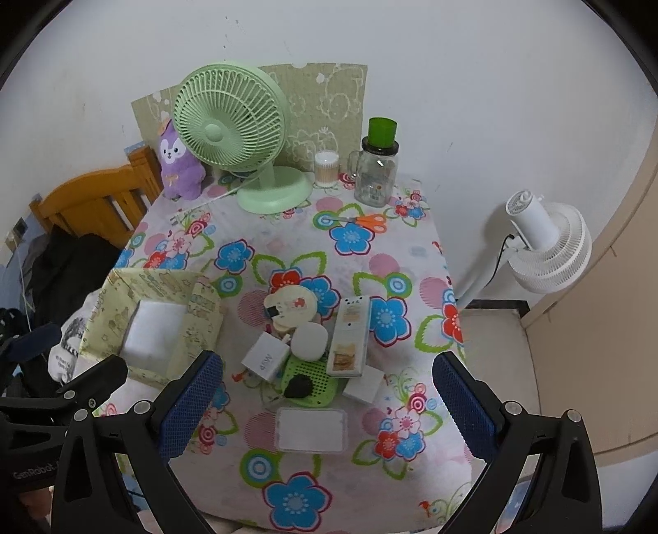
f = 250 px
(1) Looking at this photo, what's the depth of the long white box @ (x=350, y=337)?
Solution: 0.320 meters.
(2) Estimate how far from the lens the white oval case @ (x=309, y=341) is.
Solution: 0.329 meters.
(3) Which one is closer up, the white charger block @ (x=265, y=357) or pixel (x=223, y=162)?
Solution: The white charger block @ (x=265, y=357).
